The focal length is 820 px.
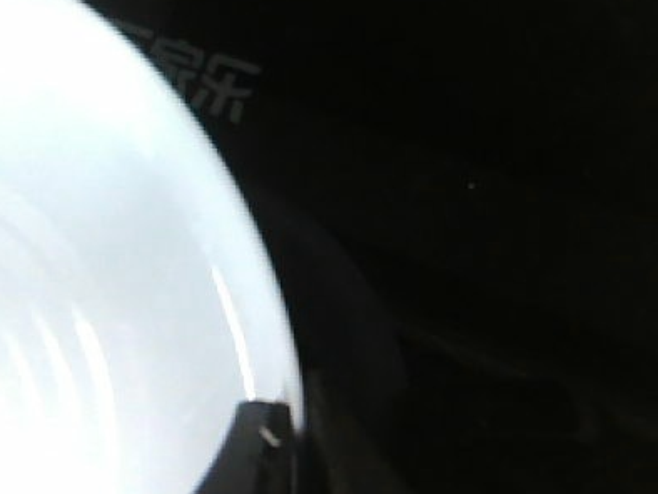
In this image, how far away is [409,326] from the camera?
0.575 ft

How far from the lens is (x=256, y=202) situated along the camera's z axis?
18.8cm

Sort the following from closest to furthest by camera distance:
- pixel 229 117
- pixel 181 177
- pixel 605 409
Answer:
pixel 181 177 < pixel 605 409 < pixel 229 117

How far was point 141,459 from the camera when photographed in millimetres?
135

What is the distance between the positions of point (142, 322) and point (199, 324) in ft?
0.04

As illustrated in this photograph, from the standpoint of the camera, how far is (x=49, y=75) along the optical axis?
5.22 inches

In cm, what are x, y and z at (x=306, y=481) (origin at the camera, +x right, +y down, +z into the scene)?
(-0.3, 2.8, 10.0)

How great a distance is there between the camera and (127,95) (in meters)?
0.13

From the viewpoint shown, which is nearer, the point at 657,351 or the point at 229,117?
the point at 657,351

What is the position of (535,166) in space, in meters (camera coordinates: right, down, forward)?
(0.043, -0.017, 0.177)

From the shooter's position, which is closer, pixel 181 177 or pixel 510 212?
pixel 181 177

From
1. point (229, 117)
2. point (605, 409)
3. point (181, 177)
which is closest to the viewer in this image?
point (181, 177)

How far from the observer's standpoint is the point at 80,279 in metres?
0.14

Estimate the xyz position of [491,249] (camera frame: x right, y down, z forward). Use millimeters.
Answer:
(34, 0, 175)

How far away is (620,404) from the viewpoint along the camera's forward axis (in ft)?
0.54

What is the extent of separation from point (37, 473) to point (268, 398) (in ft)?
0.17

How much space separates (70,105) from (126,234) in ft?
0.07

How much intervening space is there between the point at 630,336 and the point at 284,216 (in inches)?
2.99

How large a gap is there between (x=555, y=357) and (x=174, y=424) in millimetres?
80

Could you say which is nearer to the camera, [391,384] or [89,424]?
[89,424]

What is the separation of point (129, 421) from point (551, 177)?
9.9cm

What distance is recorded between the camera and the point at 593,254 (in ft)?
0.56

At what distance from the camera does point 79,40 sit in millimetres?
127
